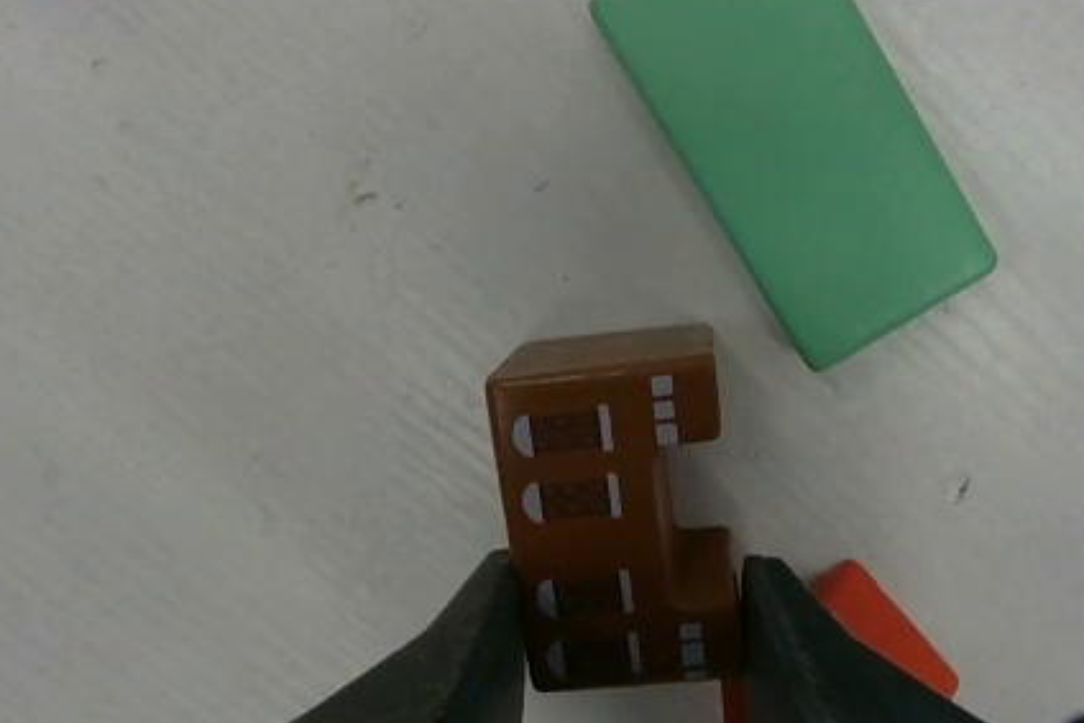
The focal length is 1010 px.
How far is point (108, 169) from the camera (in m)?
0.146
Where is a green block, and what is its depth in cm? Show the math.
Position in the image: (737, 31)
Endpoints: (697, 182), (890, 67)
Apparent size = sqrt((890 - 697)^2 + (182 - 67)^2) = 225 px
True size: about 2.8 cm
Depth = focal length * true size / apparent size = 1010 * 2.8 / 225 = 12.6 cm
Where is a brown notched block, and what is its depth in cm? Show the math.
Position in the image: (635, 593)
Endpoints: (597, 335), (632, 683)
Apparent size = sqrt((632 - 597)^2 + (683 - 335)^2) = 350 px
True size: about 4.8 cm
Depth = focal length * true size / apparent size = 1010 * 4.8 / 350 = 13.9 cm
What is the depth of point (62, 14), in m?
0.140
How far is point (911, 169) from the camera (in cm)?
12.9
